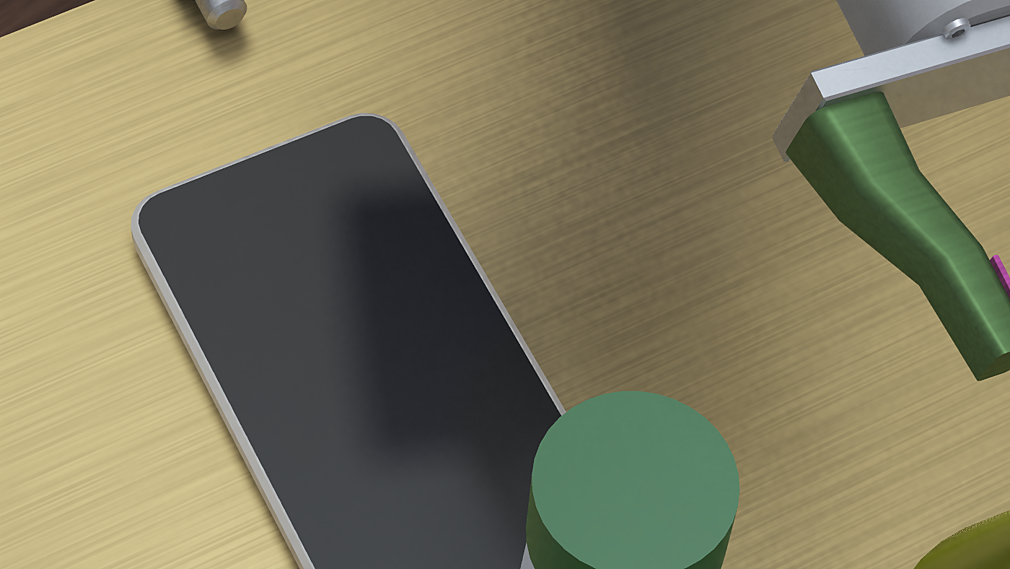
For this image, determine the depth of the spot at <183, 453>. Use mm. -> 653
In this picture, how far from the camera is the spot at <167, 120>? Use mm. -> 702
For this image, determine the depth of the spot at <524, 497>. Use mm. -> 642
How far into the scene is the spot at <345, 401>, counting from the camera? Use mm. -> 653
